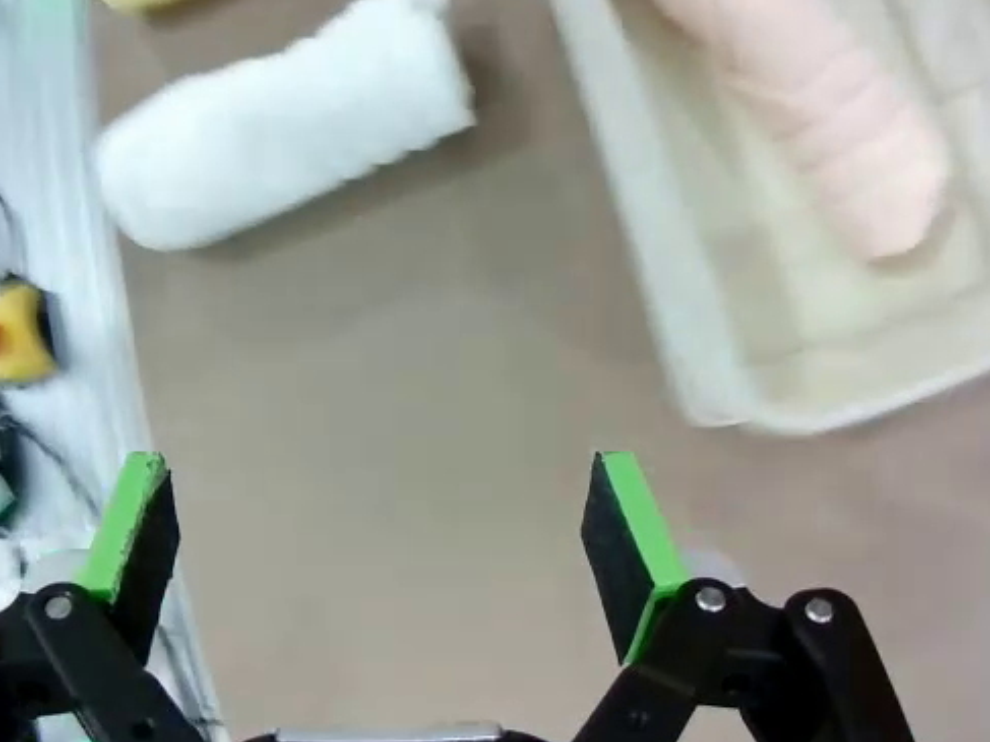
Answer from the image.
the white towel at [234, 145] width across	8.0 centimetres
the white towel at [234, 145] distance from viewpoint	36.5 centimetres
the pale pink towel at [871, 149] ↔ the white towel at [234, 145] distance	31.8 centimetres
